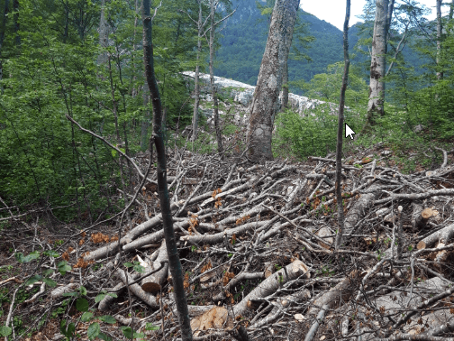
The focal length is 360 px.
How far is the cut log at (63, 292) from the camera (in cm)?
441.4
